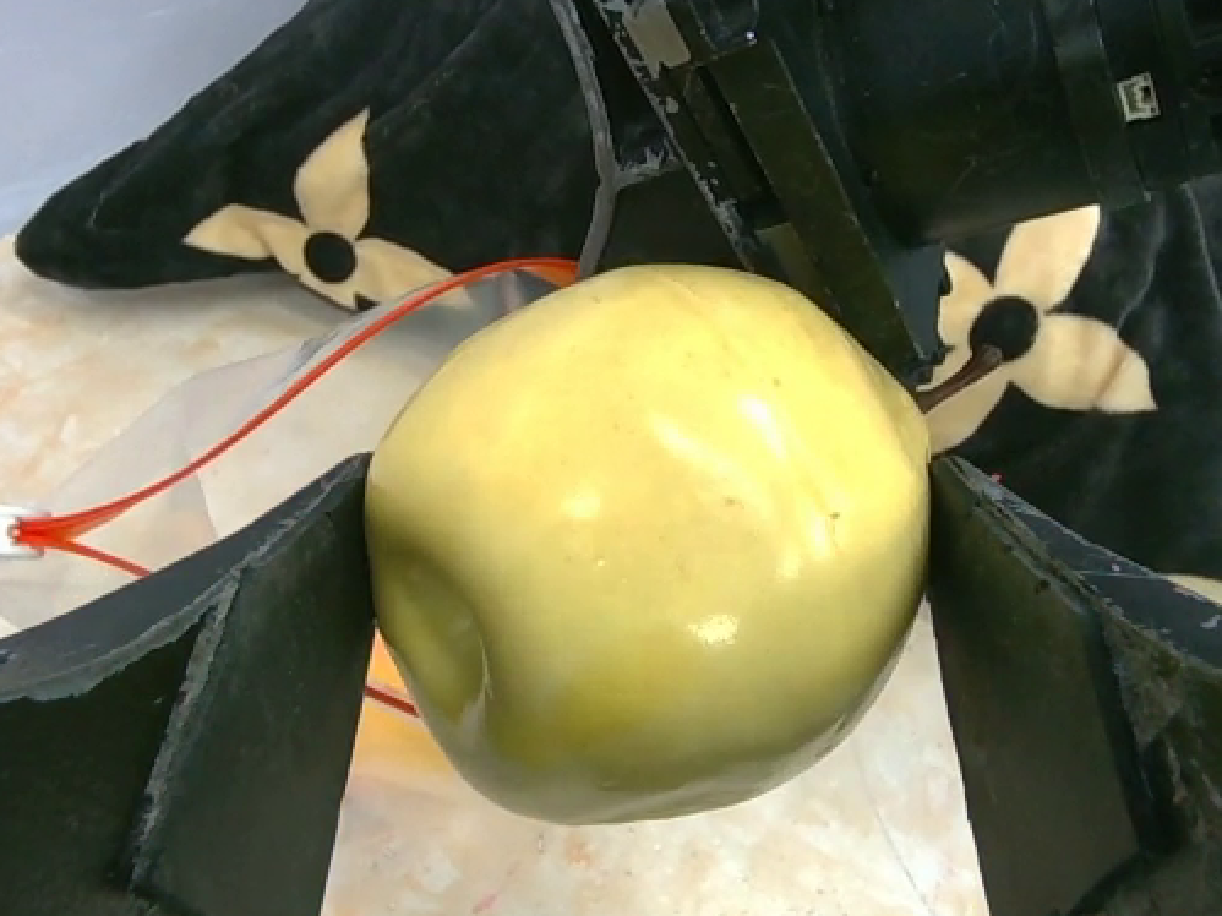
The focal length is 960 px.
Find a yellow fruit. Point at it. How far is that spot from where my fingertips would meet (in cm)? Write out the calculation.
Where the fingertips would meet: at (657, 485), depth ≈ 14.9 cm
Yellow fruit: at (647, 505), depth ≈ 10.9 cm
Ahead = object depth − fingertip depth = 10.9 − 14.9 = -4.0 cm
Right of the fingertips ≈ -0.1 cm
Down from the fingertips ≈ -0.3 cm
Total distance = √(ahead² + right² + down²) = √((-4.0)² + (-0.1)² + (-0.3)²) = 4.0 cm
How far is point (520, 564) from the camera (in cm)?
10.8
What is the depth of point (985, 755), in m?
0.117
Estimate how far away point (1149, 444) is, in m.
0.442
